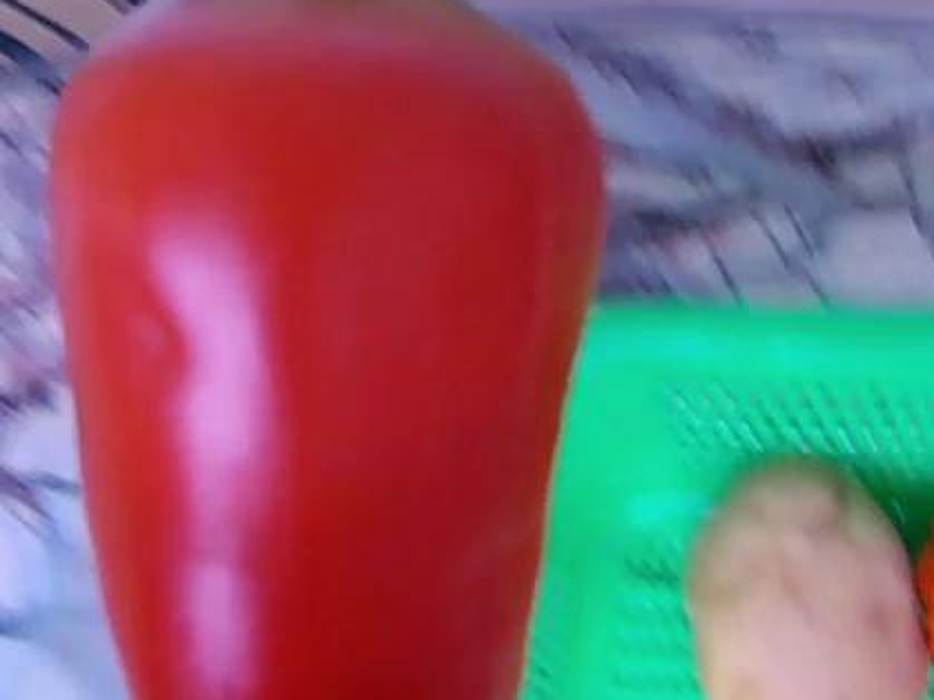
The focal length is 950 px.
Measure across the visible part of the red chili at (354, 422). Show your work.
True size ≈ 3.1 cm
Opposite edges: (79, 422), (558, 422)
Apparent size = 558 - 79 = 479 px
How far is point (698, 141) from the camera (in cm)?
32.5
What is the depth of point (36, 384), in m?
0.467
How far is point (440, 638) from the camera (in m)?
0.061
